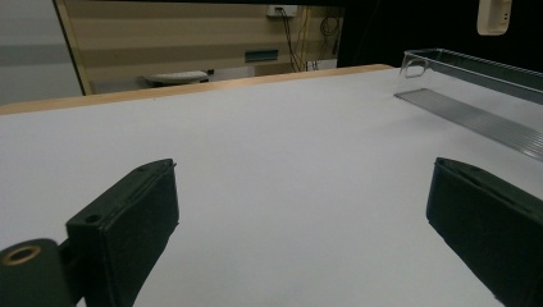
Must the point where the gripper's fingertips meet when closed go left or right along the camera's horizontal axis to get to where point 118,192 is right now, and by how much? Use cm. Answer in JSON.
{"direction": "left", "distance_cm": 4.9}

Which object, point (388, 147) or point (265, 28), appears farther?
point (265, 28)

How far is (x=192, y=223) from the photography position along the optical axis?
0.687 feet

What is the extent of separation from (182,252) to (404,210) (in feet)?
0.59

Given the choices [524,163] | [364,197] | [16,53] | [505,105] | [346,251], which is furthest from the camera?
[16,53]

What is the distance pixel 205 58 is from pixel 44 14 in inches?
25.97

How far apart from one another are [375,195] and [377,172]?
3.8 cm

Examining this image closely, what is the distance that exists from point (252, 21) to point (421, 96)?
1225mm

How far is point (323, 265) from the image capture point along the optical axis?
185mm

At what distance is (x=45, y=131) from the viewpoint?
0.31 meters

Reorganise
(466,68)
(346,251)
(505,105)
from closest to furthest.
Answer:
1. (346,251)
2. (505,105)
3. (466,68)

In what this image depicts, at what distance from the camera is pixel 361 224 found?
0.22m

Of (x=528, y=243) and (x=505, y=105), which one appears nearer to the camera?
(x=528, y=243)

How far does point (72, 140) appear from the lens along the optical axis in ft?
0.96

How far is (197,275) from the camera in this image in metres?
0.17

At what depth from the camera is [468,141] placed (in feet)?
1.16

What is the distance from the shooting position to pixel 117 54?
1259 millimetres

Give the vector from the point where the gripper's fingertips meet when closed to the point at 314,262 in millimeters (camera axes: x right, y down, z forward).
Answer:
(19, 66, 73)

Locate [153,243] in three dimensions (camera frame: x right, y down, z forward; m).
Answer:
(-0.034, 0.025, 0.078)

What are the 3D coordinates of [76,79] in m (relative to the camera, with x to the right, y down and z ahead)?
(-0.860, -0.324, 1.210)

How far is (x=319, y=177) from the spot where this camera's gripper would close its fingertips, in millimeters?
160

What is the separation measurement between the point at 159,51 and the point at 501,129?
4.480 ft

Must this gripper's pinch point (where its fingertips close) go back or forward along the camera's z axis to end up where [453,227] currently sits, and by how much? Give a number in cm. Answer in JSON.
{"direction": "back", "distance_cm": 2.9}

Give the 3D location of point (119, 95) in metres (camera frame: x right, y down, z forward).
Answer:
(-0.249, -0.095, 0.452)

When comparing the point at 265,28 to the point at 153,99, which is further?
the point at 265,28

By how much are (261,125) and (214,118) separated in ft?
0.21

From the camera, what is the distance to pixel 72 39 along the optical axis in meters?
1.15
